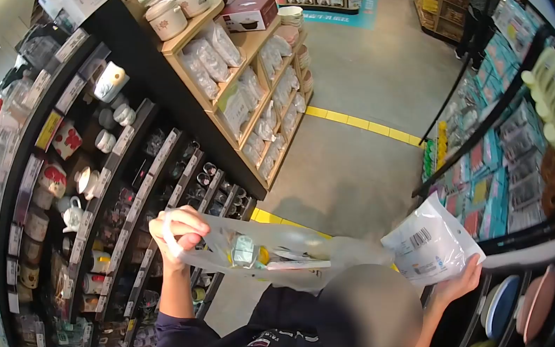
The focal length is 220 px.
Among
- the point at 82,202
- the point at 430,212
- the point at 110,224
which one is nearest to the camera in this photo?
the point at 430,212

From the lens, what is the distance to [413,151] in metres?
1.742

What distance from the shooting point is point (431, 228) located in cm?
31.2

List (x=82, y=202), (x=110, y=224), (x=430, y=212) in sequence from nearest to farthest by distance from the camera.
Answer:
(x=430, y=212) < (x=82, y=202) < (x=110, y=224)

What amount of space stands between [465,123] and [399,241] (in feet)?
3.272

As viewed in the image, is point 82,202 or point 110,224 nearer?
point 82,202

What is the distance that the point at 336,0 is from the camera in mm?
2645

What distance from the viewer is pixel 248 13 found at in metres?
0.886

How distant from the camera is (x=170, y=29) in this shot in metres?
0.494

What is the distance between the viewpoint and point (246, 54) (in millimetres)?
881

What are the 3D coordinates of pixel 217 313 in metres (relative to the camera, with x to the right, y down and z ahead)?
(-0.435, 1.065, 1.333)

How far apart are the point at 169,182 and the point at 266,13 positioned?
96.4cm

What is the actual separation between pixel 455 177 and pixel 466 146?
17.2 centimetres

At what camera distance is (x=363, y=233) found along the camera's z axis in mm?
1447

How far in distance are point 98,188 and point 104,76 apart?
1.079ft

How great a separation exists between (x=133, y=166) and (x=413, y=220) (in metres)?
0.815

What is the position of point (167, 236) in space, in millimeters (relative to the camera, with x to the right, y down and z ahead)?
(-135, 79, 235)

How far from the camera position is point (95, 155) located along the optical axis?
577 millimetres

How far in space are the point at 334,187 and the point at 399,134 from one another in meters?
0.850

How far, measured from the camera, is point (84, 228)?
1.449ft

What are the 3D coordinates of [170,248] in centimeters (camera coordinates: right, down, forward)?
(-13.3, 9.6, 23.5)
